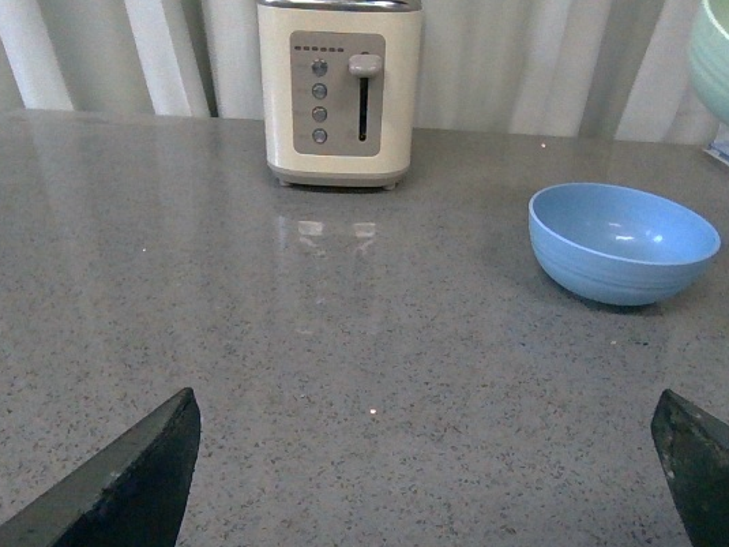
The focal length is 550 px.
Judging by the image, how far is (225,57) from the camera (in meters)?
0.776

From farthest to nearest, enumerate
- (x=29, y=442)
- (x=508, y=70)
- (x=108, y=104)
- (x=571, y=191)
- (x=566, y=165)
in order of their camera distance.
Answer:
(x=108, y=104) → (x=508, y=70) → (x=566, y=165) → (x=571, y=191) → (x=29, y=442)

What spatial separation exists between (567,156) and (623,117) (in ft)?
0.413

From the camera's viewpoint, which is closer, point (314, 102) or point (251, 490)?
point (251, 490)

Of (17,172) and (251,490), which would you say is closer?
(251,490)

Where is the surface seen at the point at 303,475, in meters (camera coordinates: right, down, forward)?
(-0.031, 0.101, 0.268)

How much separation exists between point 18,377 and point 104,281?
114mm

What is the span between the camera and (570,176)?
67.7 cm

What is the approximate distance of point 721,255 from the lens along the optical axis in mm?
499

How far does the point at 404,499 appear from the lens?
0.847 feet

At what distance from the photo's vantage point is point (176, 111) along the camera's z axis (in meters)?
0.825

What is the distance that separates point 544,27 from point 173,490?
78.3cm

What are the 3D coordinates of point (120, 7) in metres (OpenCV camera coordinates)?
(-0.339, -0.369, 0.767)

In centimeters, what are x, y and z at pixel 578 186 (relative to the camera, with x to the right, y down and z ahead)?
(18.4, -7.5, 46.7)

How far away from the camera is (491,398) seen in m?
0.322

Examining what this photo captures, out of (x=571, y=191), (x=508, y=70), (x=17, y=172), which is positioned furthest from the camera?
(x=508, y=70)

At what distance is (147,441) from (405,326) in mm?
310

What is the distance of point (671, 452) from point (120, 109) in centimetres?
92.0

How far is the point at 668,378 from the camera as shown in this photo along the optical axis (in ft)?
1.133

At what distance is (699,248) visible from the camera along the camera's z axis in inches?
15.83

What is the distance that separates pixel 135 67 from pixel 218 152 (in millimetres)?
237

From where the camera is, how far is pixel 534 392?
12.95 inches
